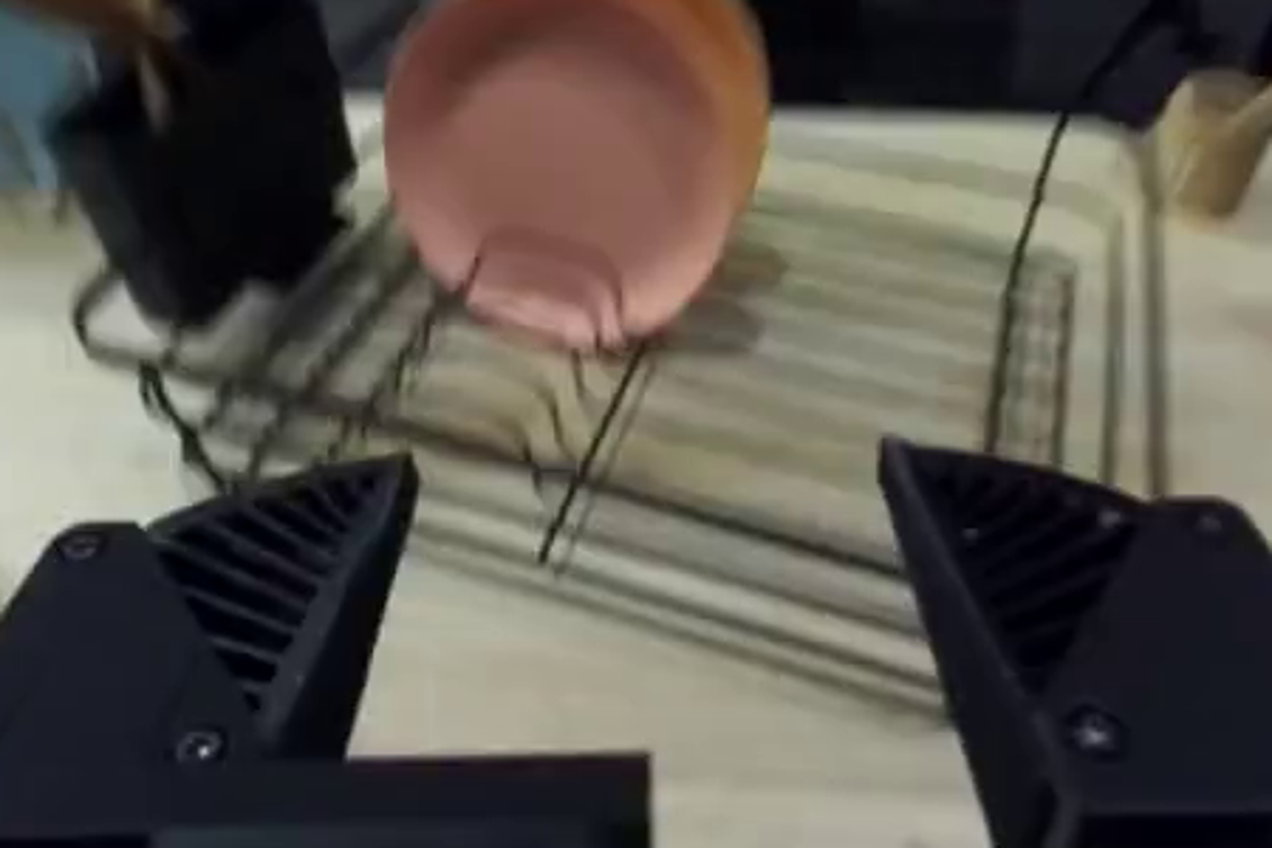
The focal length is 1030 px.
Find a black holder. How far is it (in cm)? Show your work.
Location: (204, 187)
Edge pixels: (180, 67), (275, 284)
Span in pixels = sqrt((275 - 180)^2 + (284 - 67)^2) = 237 px
Physical span ≈ 10.8 cm
Distance from the camera = focal length * physical span / span in pixels = 1030 * 10.8 / 237 = 46.9 cm
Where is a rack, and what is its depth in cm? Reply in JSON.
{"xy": [668, 450], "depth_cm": 47.7}
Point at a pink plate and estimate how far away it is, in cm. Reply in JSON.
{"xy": [561, 171], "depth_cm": 49.9}
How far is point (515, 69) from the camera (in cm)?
48.3
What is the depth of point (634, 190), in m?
0.491
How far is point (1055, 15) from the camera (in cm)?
285.2
